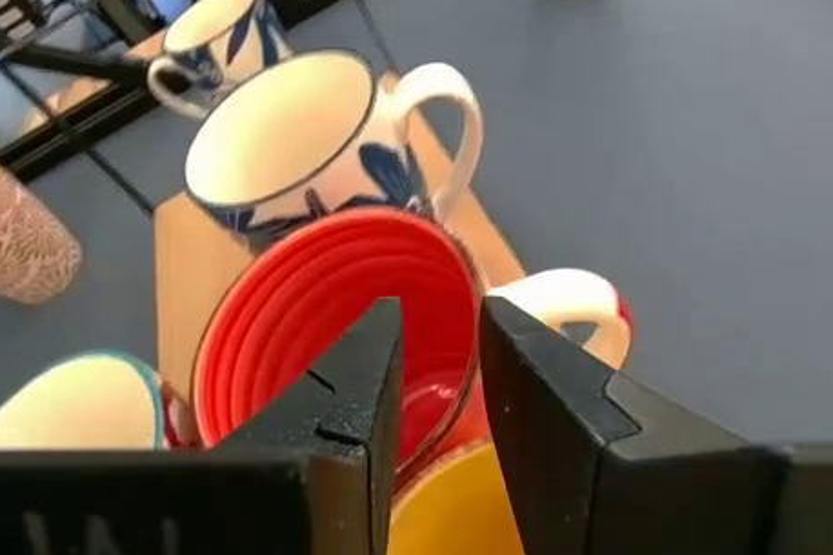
* **tool tip to the orange mug at (444, 514) (centimetres):** 5.1
